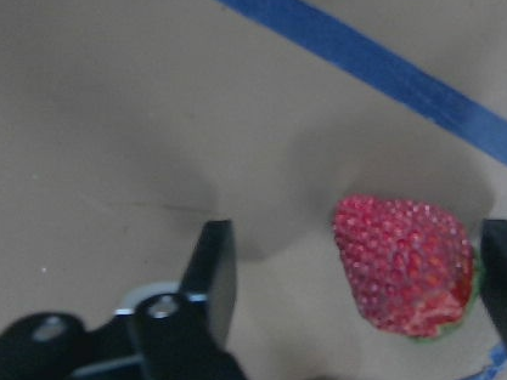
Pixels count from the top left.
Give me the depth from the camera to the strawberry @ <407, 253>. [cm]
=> 12.7 centimeters
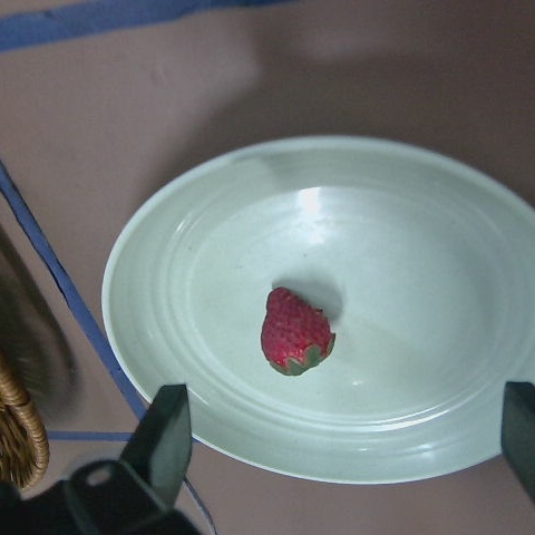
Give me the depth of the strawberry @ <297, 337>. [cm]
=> 21.2 centimeters
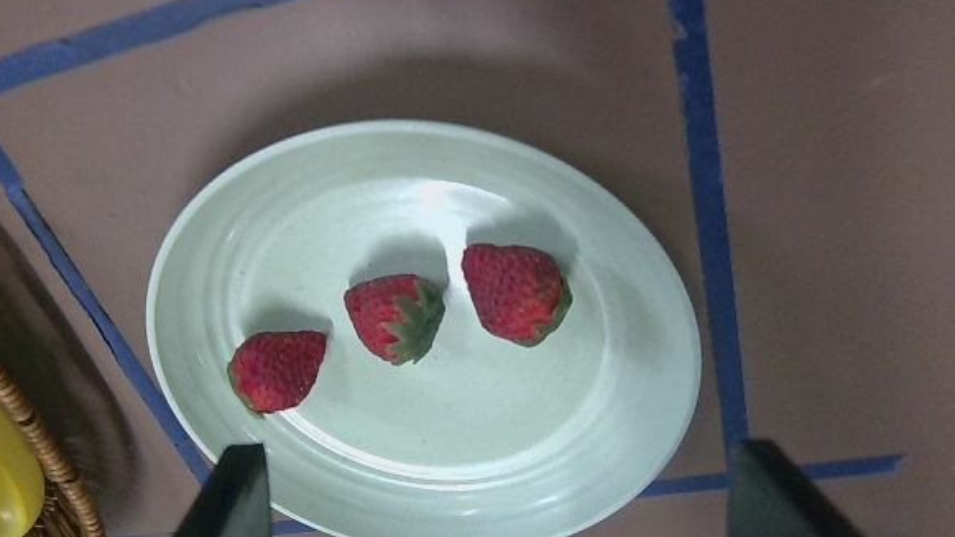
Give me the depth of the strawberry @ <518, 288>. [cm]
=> 24.4 centimeters
